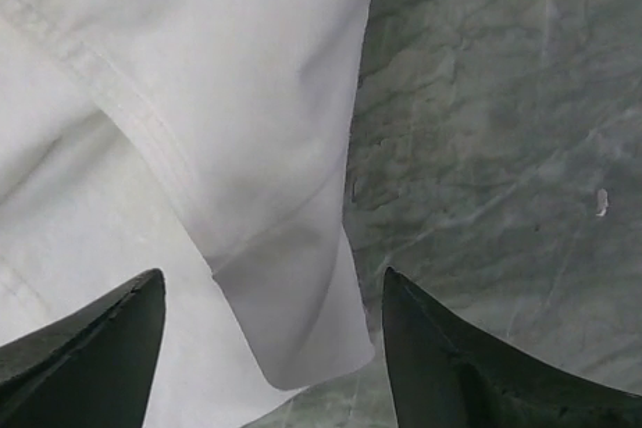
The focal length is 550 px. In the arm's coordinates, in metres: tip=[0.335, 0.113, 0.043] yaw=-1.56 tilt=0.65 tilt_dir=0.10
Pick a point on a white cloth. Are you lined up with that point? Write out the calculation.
White cloth: pixel (95, 85)
Going straight down, the gripper lands at: (271, 286)
Gap right in the picture ≈ -0.042 m
Gap up in the picture ≈ 0.053 m
Picture right, in the arm's axes = (cos(yaw), sin(yaw)) = (cos(-1.56), sin(-1.56)) = (0.011, -1.000)
Picture up, in the arm's axes = (-sin(yaw), cos(yaw)) = (1.000, 0.011)
Move = gap right × picture right + gap up × picture up = -0.042 × (0.011, -1.000) + 0.053 × (1.000, 0.011) = (0.053, 0.043) m
New position = tip + move = (0.335, 0.113) + (0.053, 0.043) = (0.388, 0.156) m
Length of the move = √(0.053² + 0.043²) = 0.068 m
Lined up (within 0.02 m)? 0.068 ≥ 0.02, so no
